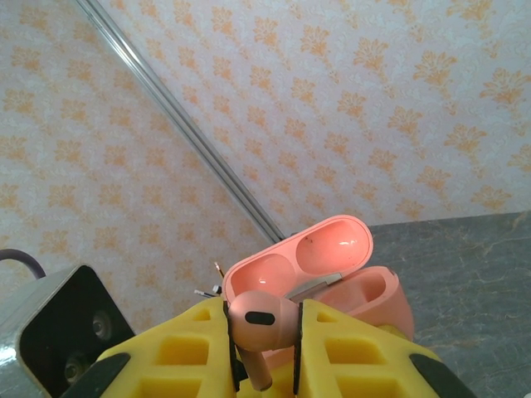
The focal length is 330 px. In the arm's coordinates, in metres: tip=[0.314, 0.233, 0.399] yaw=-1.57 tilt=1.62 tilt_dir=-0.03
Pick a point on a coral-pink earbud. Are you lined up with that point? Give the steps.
Coral-pink earbud: pixel (259, 319)
Going straight down, the gripper lands at: (270, 318)
Error right in the image ≈ 0.002 m
Error up in the image ≈ -0.010 m
Image right, in the arm's axes = (cos(yaw), sin(yaw)) = (cos(-1.57), sin(-1.57)) = (0.001, -1.000)
Image up, in the arm's axes = (-sin(yaw), cos(yaw)) = (1.000, 0.001)
Move = error right × image right + error up × image up = 0.002 × (0.001, -1.000) + (-0.010) × (1.000, 0.001) = (-0.010, -0.002) m
New position = tip + move = (0.314, 0.233) + (-0.010, -0.002) = (0.304, 0.231) m
Length of the move = √((-0.010)² + (-0.002)²) = 0.010 m
Lined up (within 0.02 m)? 0.010 < 0.02, so yes
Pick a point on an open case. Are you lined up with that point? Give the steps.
Open case: pixel (332, 269)
Going straight down, the gripper lands at: (270, 318)
Error right in the image ≈ 0.016 m
Error up in the image ≈ 0.032 m
Image right, in the arm's axes = (cos(yaw), sin(yaw)) = (cos(-1.57), sin(-1.57)) = (0.001, -1.000)
Image up, in the arm's axes = (-sin(yaw), cos(yaw)) = (1.000, 0.001)
Move = error right × image right + error up × image up = 0.016 × (0.001, -1.000) + 0.032 × (1.000, 0.001) = (0.032, -0.016) m
New position = tip + move = (0.314, 0.233) + (0.032, -0.016) = (0.346, 0.217) m
Length of the move = √(0.032² + (-0.016)²) = 0.036 m
Lined up (within 0.02 m)? 0.036 ≥ 0.02, so no
